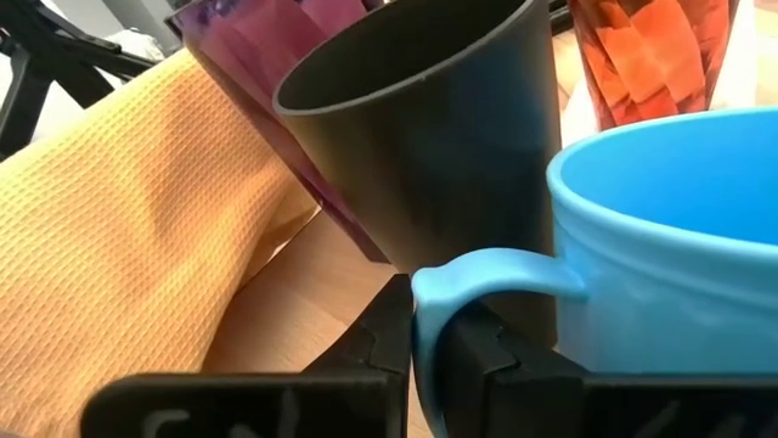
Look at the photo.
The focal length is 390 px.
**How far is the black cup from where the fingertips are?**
4.9 centimetres

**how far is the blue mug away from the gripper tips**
5.8 centimetres

